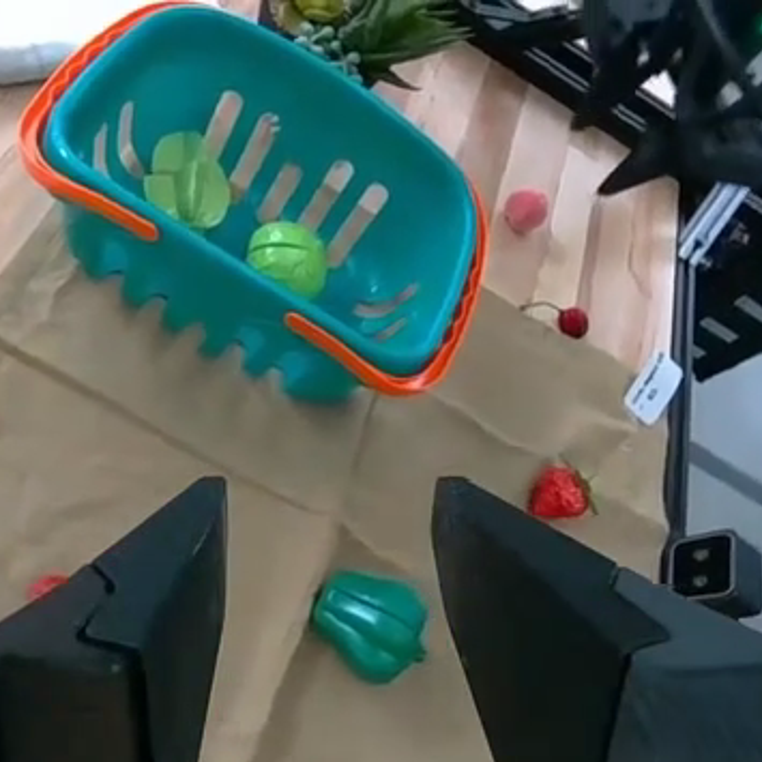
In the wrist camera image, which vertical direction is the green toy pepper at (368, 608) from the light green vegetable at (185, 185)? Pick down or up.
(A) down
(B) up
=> A
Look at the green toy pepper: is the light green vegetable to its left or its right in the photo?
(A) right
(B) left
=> B
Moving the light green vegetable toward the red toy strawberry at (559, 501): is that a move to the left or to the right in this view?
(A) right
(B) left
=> A
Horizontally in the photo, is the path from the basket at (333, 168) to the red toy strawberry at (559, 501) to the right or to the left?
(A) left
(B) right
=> B
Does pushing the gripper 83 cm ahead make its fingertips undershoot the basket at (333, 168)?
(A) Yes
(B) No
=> B
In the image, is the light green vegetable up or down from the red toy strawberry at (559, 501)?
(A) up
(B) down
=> A
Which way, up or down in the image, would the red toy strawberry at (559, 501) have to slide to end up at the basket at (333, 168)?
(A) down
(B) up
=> B
